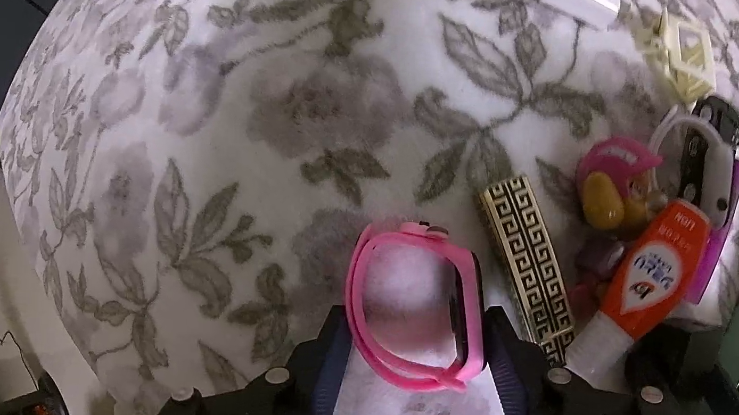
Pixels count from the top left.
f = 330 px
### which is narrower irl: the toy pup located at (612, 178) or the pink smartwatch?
toy pup

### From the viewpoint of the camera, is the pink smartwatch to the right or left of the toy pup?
left

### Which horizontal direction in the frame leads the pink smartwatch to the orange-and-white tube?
right

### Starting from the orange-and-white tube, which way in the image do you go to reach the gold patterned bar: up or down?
up

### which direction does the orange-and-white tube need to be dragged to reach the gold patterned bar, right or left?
left

